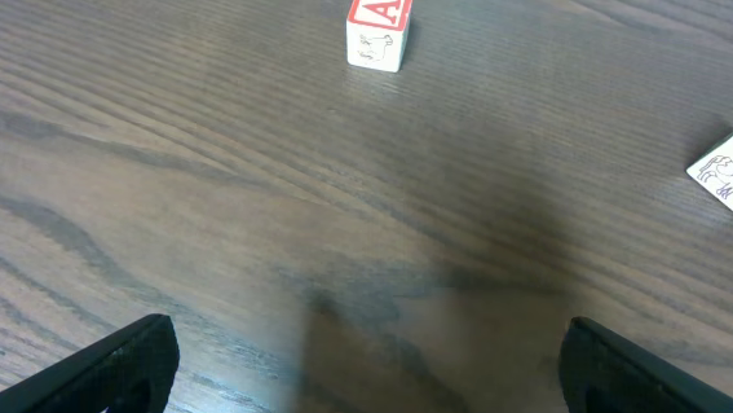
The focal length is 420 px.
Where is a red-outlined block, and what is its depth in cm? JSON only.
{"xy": [380, 8], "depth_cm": 22.1}
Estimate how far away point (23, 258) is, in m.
0.187
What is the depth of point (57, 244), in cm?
19.1
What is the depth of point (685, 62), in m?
0.248
